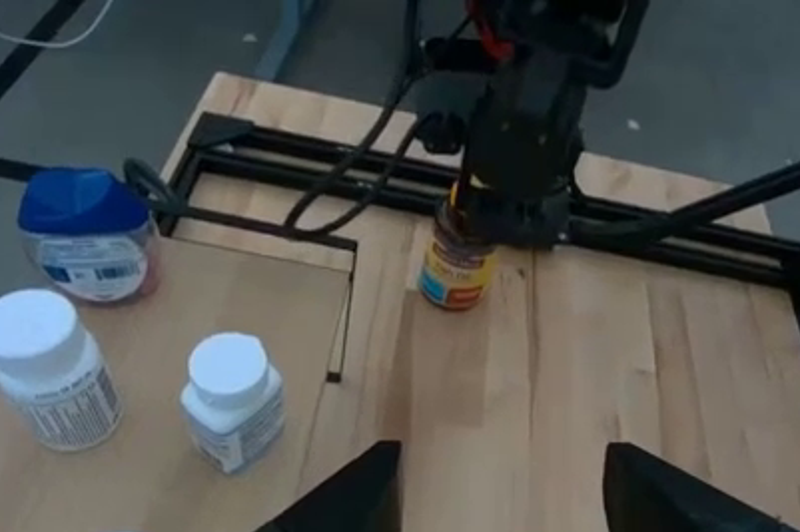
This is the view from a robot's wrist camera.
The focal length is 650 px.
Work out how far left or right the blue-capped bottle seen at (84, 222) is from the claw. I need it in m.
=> 0.227 m to the left
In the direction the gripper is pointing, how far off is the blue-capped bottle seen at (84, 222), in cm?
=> 28.2 cm
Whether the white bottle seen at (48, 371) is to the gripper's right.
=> No
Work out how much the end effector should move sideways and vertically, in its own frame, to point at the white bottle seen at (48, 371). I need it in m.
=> 0.212 m to the left and 0.056 m down
